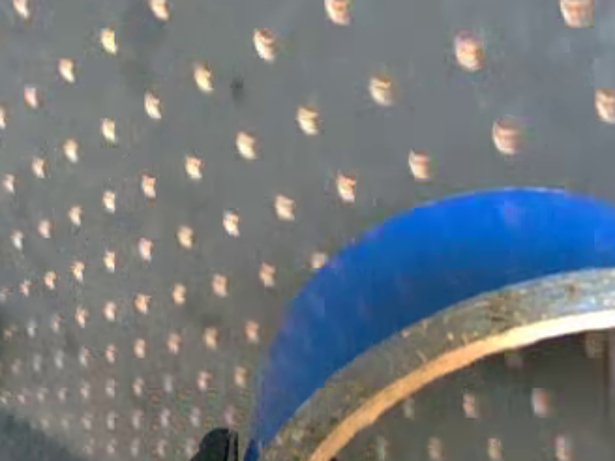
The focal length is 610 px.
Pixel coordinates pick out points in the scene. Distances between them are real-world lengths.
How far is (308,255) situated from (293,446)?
4.88 inches

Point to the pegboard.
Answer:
(134, 115)

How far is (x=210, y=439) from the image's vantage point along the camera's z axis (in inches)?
3.51

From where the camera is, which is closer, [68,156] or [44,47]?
[44,47]

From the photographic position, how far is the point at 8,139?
220 mm

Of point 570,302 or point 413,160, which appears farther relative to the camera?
point 413,160

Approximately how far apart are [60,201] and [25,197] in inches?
0.79

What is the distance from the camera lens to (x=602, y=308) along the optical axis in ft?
0.237

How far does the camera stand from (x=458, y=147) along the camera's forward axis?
0.510 ft

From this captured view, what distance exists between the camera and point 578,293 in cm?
7.3

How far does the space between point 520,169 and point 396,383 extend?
0.095 meters

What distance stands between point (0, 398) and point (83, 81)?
0.232 meters

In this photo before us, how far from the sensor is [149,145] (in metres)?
0.195

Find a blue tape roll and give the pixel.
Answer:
(452, 265)

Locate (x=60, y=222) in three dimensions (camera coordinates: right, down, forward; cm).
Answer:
(-10.0, -0.3, 24.1)

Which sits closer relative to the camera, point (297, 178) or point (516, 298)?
point (516, 298)

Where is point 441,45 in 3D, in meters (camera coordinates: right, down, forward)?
(0.030, -0.042, 0.142)

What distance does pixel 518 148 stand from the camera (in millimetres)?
149

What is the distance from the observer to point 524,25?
134mm
